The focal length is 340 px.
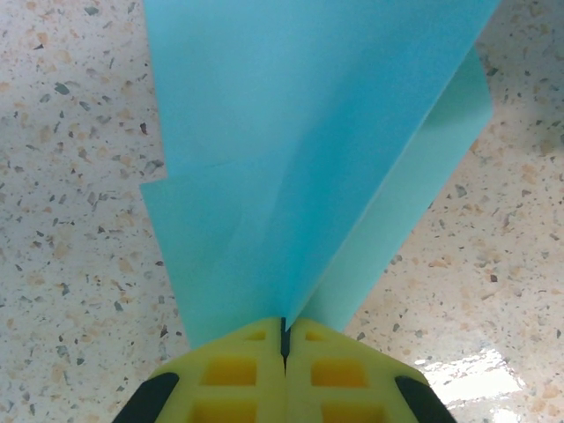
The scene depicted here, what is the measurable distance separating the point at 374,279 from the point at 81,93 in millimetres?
104

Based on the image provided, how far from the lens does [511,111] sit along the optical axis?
0.097 m

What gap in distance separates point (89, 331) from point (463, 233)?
0.364ft

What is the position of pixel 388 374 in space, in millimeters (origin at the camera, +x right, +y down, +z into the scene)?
(20, 30, 63)

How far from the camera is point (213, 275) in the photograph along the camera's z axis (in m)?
0.098

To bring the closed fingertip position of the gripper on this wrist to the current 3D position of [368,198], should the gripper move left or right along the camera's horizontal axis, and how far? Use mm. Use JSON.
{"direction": "right", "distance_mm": 23}

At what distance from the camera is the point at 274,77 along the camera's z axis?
3.96 inches

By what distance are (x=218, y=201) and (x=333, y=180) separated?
0.109 feet

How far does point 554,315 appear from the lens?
9.3 cm

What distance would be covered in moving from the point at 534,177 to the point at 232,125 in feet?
0.286

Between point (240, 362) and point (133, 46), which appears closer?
point (240, 362)

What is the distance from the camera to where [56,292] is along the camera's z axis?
101 mm

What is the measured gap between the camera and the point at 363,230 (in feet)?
0.315

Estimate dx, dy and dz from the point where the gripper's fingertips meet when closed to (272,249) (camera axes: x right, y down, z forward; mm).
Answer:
(-4, -23, 4)

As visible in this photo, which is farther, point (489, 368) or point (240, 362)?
point (489, 368)

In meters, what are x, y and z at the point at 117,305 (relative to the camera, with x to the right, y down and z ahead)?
(-0.048, 0.027, 0.099)

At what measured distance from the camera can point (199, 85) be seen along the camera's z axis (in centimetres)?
10.2

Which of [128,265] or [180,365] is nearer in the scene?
[180,365]

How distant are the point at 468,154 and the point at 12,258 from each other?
0.138 meters

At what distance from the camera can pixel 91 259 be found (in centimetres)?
10.1

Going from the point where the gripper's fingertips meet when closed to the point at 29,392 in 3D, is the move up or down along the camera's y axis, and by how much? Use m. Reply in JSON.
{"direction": "down", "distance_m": 0.019}

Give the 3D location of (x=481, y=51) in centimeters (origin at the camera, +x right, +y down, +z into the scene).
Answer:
(5.8, -4.7, 9.9)

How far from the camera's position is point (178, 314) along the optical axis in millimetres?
98

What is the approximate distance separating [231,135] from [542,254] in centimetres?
9.4

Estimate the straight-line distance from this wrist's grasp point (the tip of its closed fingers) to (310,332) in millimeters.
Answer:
14
